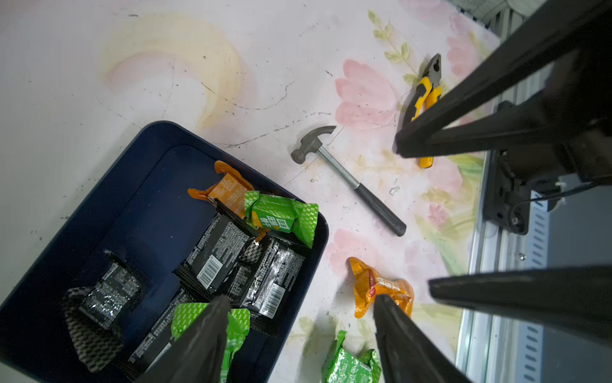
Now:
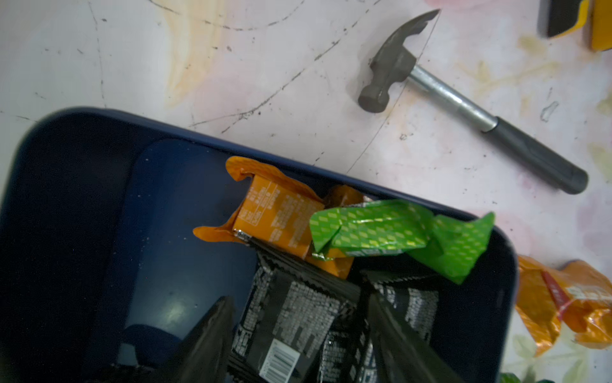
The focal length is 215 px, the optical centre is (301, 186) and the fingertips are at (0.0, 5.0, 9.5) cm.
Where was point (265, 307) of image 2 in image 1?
[211, 234]
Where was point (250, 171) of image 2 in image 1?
[225, 171]
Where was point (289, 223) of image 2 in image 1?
[237, 200]
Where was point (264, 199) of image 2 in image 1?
[228, 185]
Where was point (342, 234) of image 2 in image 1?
[258, 204]
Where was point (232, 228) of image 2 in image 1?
[207, 194]
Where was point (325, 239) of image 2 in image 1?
[249, 203]
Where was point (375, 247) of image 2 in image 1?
[272, 215]
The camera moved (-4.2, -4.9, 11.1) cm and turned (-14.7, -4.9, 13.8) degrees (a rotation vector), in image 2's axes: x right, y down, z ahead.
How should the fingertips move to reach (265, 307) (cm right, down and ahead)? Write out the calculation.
In image 1: (211, 234)
Lens distortion: small
Without the rotation = (211, 234) rotated by (14.7, 4.9, -13.8) degrees = (241, 195)
Shift in y = 195 − 307 = -112 px
Pixels from centre = 195 − 186 = 9 px
Depth = (focal length × move down − pixels from centre × move ahead) / shift = (215 × (-4.9) − 9 × 11.1) / (-112) = (-1053.5 − 99.9) / (-112) = -1153.4 / (-112) = 10.3 cm
Right of the camera ≈ -1.7 cm
Down from the camera ≈ 5.4 cm
From the fingertips = (right, down, depth) − fingertips = (-1.7, 5.4, 10.3) − (0.0, 5.0, 9.5) = (-1.7, 0.4, 0.8) cm
Would the fingertips close on that exact spot? maybe
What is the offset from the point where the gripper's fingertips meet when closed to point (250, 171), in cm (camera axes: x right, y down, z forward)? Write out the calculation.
In image 1: (225, 171)
Lens distortion: small
Without the rotation = (225, 171) rotated by (14.7, 4.9, -13.8) degrees = (234, 132)
Shift in y = 132 − 171 = -39 px
Pixels from centre = 132 − 186 = -54 px
Depth = (focal length × move down − pixels from centre × move ahead) / shift = (215 × (-4.9) − (-54) × 11.1) / (-39) = (-1053.5 − (-599.4)) / (-39) = -454.1 / (-39) = 11.6 cm
Right of the camera = (x − centre x) × depth / focal length = (250 − 301) × 11.6 / 215 = -2.8 cm
Down from the camera = (y − centre y) × depth / focal length = (171 − 186) × 11.6 / 215 = -0.8 cm
From the fingertips = (right, down, depth) − fingertips = (-2.8, -0.8, 11.6) − (0.0, 5.0, 9.5) = (-2.8, -5.8, 2.1) cm
Would the fingertips close on that exact spot? no
